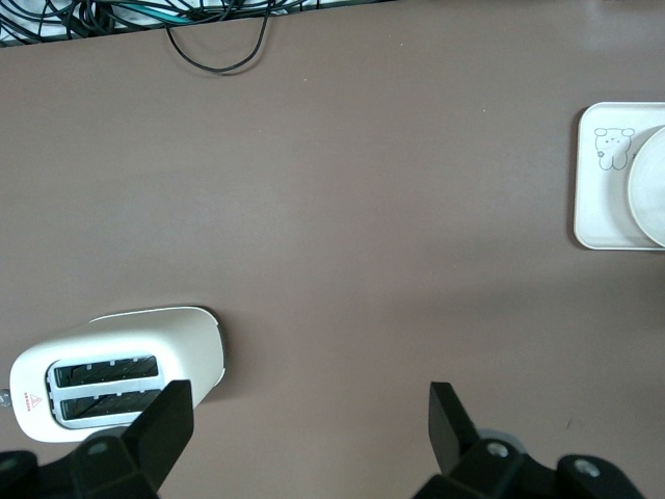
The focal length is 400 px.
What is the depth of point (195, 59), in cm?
61.3
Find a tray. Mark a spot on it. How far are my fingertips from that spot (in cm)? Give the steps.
Where the fingertips would meet: pixel (310, 406), depth ≈ 16.4 cm
Tray: pixel (603, 208), depth ≈ 61.6 cm
Ahead = object depth - fingertip depth = 61.6 - 16.4 = 45.2 cm
Right of the fingertips ≈ 42.3 cm
Down from the fingertips ≈ -13.2 cm
Total distance = √(ahead² + right² + down²) = √(45.2² + 42.3² + (-13.2)²) = 63.3 cm
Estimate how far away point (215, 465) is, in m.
0.653
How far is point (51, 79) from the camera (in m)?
0.618
